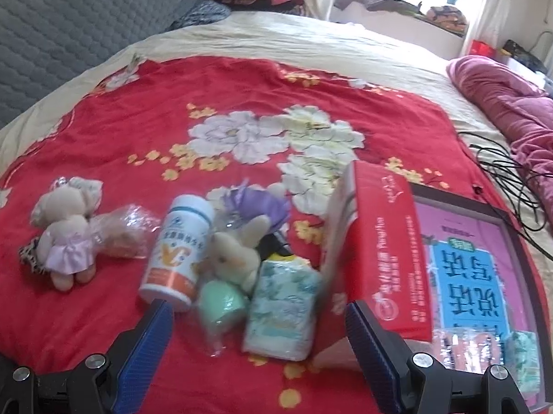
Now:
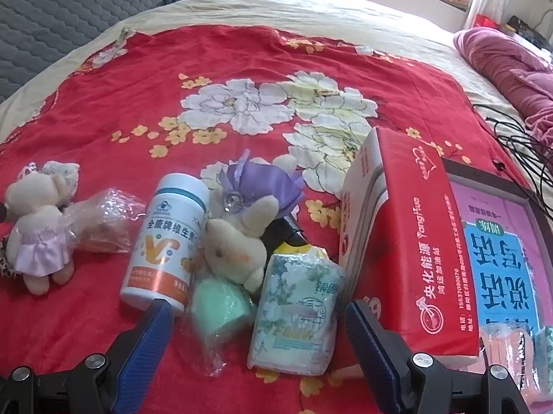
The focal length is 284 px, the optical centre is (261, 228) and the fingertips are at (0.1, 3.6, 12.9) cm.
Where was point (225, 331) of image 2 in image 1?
[224, 319]
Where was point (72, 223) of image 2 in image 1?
[98, 231]
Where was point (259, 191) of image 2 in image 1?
[255, 211]
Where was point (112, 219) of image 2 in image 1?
[133, 230]
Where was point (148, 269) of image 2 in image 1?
[164, 270]
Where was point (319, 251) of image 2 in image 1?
[303, 260]
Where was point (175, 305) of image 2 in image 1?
[185, 300]
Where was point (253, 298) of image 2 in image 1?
[248, 295]
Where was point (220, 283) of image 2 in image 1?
[222, 283]
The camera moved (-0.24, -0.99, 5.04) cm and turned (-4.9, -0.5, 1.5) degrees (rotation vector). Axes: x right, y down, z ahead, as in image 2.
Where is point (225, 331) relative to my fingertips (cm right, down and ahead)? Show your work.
Same point in image 1: (224, 319)
Lens distortion: small
With the camera's turn undone = (224, 319) rotated by (4.9, 0.5, -1.5) degrees = (229, 294)
Shift in y = 294 - 331 = -37 px
Pixels from centre = 294 - 228 = 66 px
Depth = (focal length * move down - pixels from centre * move ahead) / shift = (284 * (-0.99) - 66 * 5.04) / (-37) = (-281.16 - 332.64) / (-37) = -613.8 / (-37) = 16.6 cm
Right of the camera ~ -2.3 cm
Down from the camera ~ 6.4 cm
From the fingertips = (right, down, depth) - fingertips = (-2.3, 6.4, 16.6) - (0.1, 3.6, 12.9) = (-2.4, 2.8, 3.7) cm
If I closed now, would that point be between the fingertips? no
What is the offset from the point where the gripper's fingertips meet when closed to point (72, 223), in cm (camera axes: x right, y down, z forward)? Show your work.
Same point in image 1: (98, 231)
Lens distortion: too large to triangulate
Estimated depth ~ 19.7 cm
Right of the camera ~ -15.7 cm
Down from the camera ~ -0.4 cm
From the fingertips = (right, down, depth) - fingertips = (-15.7, -0.4, 19.7) - (0.1, 3.6, 12.9) = (-15.8, -4.0, 6.8) cm
If I closed now, would that point be between the fingertips? no
